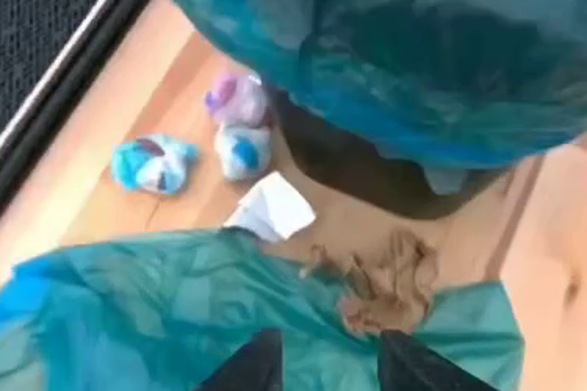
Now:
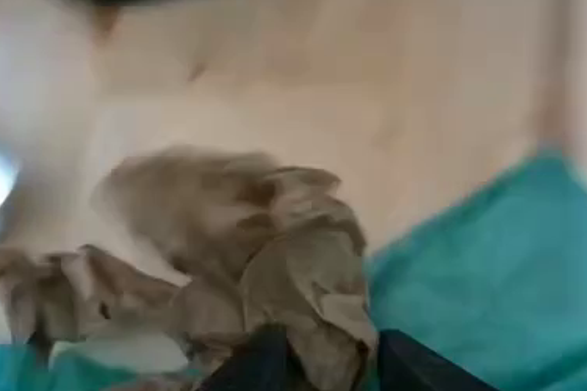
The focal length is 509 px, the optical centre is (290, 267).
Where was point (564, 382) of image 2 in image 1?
[472, 345]
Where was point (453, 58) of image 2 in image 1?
[478, 226]
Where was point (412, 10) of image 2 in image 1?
[471, 201]
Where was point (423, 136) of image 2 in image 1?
[458, 250]
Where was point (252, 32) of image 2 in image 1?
hidden
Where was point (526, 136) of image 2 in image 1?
[492, 264]
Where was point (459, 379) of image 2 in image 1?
on the gripper
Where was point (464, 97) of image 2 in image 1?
[477, 242]
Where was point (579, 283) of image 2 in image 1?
[489, 318]
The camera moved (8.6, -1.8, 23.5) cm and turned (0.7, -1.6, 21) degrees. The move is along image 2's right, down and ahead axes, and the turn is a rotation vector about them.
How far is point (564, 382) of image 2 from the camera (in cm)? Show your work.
In image 1: (472, 345)
Lens distortion: small
Corrected for the turn = (472, 345) rotated by (-0.7, 1.6, -21) degrees = (505, 278)
Disparity in y = 278 − 382 = -104 px
Pixels from centre = 278 − 267 = 11 px
Depth = (focal length × move down − pixels from centre × move ahead) ÷ disparity = (509 × (-1.8) − 11 × 23.5) ÷ (-104) = (-916.2 − 258.5) ÷ (-104) = -1174.7 ÷ (-104) = 11.3 cm
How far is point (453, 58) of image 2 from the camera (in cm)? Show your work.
In image 1: (478, 226)
Lens distortion: small
Corrected for the turn = (478, 226) rotated by (-0.7, 1.6, -21) degrees = (467, 164)
Disparity in y = 164 − 58 = 106 px
Pixels from centre = 164 − 267 = -103 px
Depth = (focal length × move down − pixels from centre × move ahead) ÷ disparity = (509 × (-1.8) − (-103) × 23.5) ÷ 106 = (-916.2 − (-2420.5)) ÷ 106 = 1504.3 ÷ 106 = 14.2 cm
